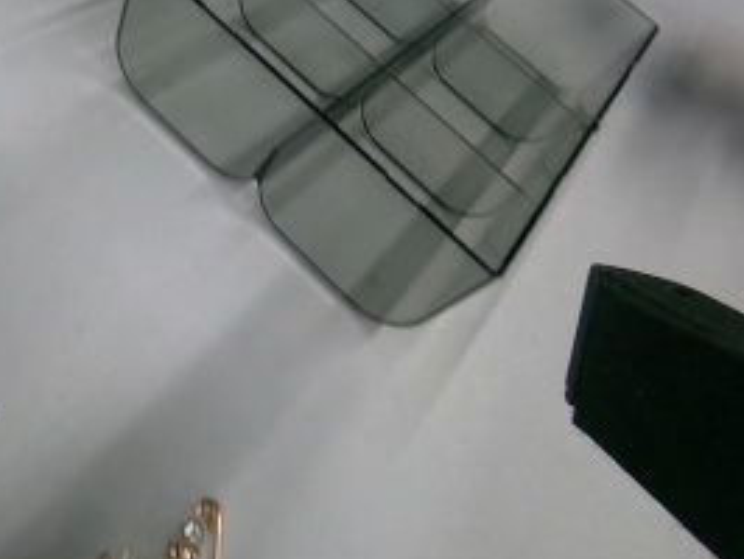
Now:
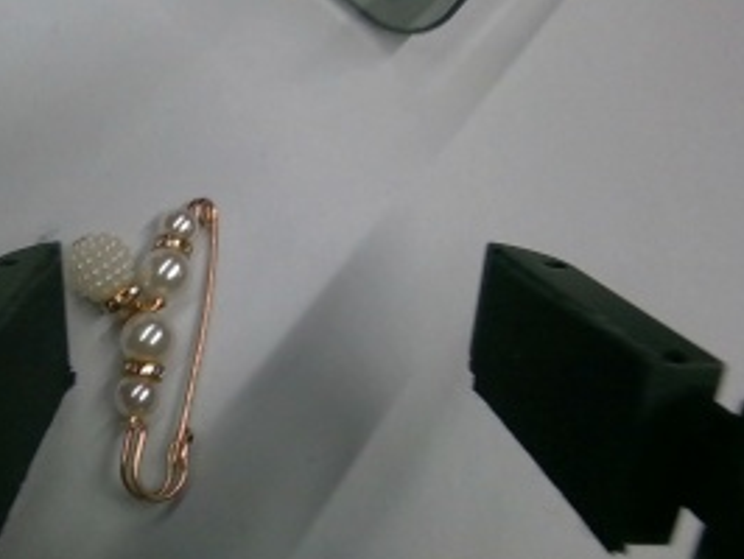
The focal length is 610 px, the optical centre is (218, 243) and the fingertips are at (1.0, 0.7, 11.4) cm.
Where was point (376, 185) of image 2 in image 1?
[357, 473]
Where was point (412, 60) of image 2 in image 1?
[388, 342]
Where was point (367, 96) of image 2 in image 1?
[350, 381]
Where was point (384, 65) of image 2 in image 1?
[365, 347]
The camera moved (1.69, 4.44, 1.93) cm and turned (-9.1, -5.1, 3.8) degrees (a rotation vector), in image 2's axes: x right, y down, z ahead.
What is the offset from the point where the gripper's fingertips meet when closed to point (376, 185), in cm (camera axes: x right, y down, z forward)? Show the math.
Same point in image 1: (357, 473)
Lens distortion: small
With the camera's turn undone = (357, 473) rotated by (9.1, 5.1, -3.8) degrees = (420, 361)
Shift in y = 361 - 185 = 176 px
Pixels from centre = 361 - 243 = 118 px
Depth = (focal length * move down - pixels from centre * move ahead) / shift = (610 * 4.44 - 118 * 1.93) / 176 = (2708.4 - 227.74) / 176 = 2480.66 / 176 = 14.1 cm
Right of the camera = (x - centre x) * depth / focal length = (376 - 218) * 14.1 / 610 = 3.7 cm
Down from the camera = (y - centre y) * depth / focal length = (185 - 243) * 14.1 / 610 = -1.3 cm
From the fingertips = (right, down, depth) - fingertips = (3.7, -1.3, 14.1) - (1.0, 0.7, 11.4) = (2.7, -2.0, 2.7) cm
Would the fingertips close on that exact spot? no
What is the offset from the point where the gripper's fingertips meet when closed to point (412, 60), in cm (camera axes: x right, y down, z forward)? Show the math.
Same point in image 1: (388, 342)
Lens distortion: small
With the camera's turn undone = (388, 342) rotated by (9.1, 5.1, -3.8) degrees = (449, 232)
Shift in y = 232 - 60 = 172 px
Pixels from centre = 232 - 243 = -11 px
Depth = (focal length * move down - pixels from centre * move ahead) / shift = (610 * 4.44 - (-11) * 1.93) / 172 = (2708.4 - (-21.23)) / 172 = 2729.63 / 172 = 15.9 cm
Right of the camera = (x - centre x) * depth / focal length = (412 - 218) * 15.9 / 610 = 5.1 cm
Down from the camera = (y - centre y) * depth / focal length = (60 - 243) * 15.9 / 610 = -4.8 cm
From the fingertips = (right, down, depth) - fingertips = (5.1, -4.8, 15.9) - (1.0, 0.7, 11.4) = (4.1, -5.5, 4.5) cm
Would the fingertips close on that exact spot? no
